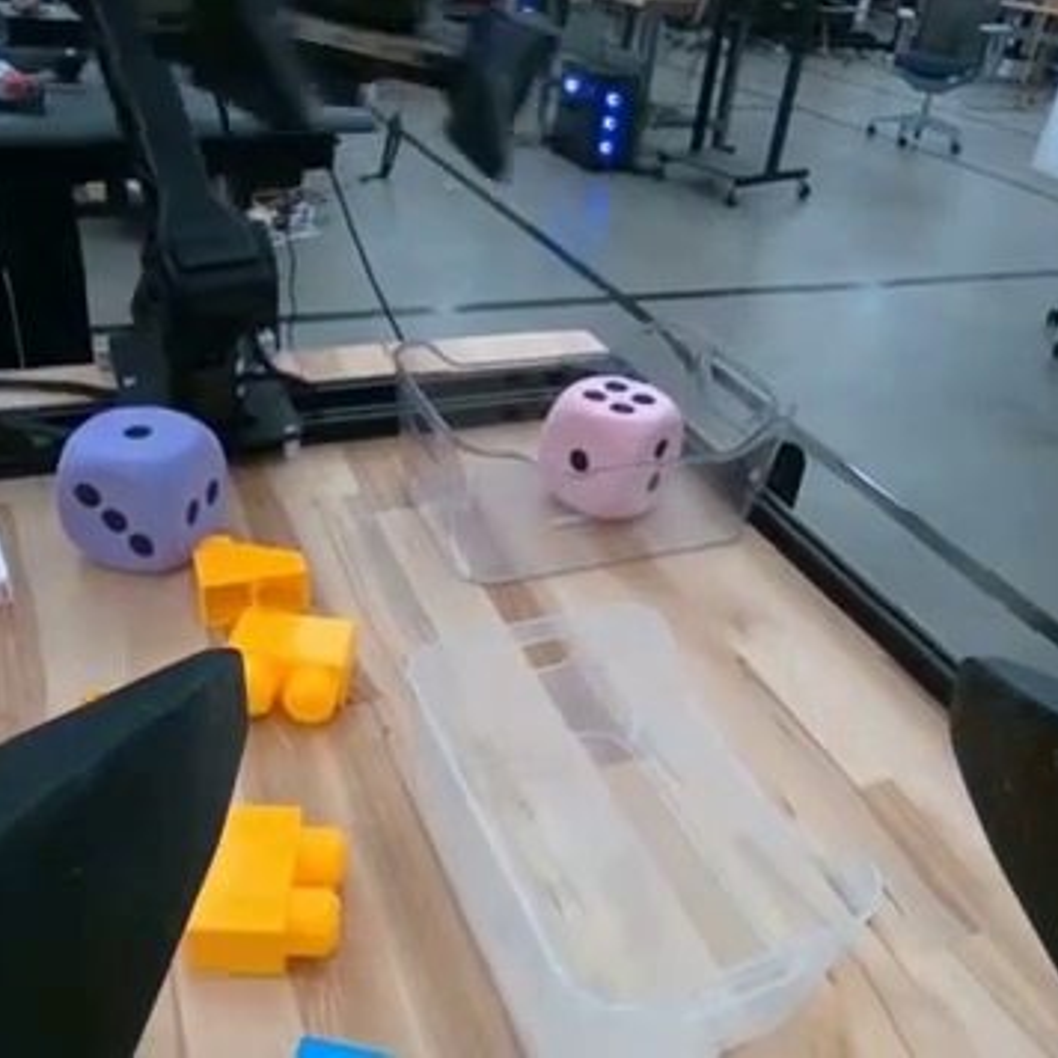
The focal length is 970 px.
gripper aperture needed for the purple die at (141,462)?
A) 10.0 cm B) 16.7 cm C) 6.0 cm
A) 10.0 cm

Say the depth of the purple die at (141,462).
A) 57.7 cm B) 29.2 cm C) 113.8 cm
A) 57.7 cm

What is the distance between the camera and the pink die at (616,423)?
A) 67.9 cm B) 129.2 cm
A) 67.9 cm

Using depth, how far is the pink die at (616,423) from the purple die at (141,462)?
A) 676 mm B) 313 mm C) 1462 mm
B) 313 mm

